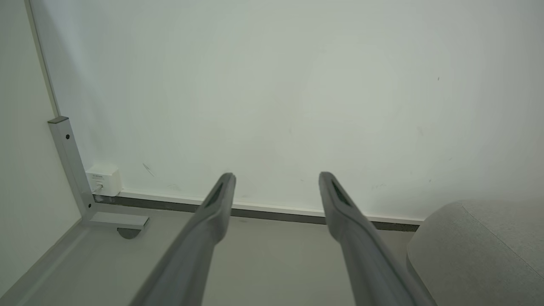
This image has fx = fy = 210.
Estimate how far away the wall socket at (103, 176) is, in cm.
72.5
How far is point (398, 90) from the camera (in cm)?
61.1
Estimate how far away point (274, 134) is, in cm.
66.9
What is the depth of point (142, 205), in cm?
77.1
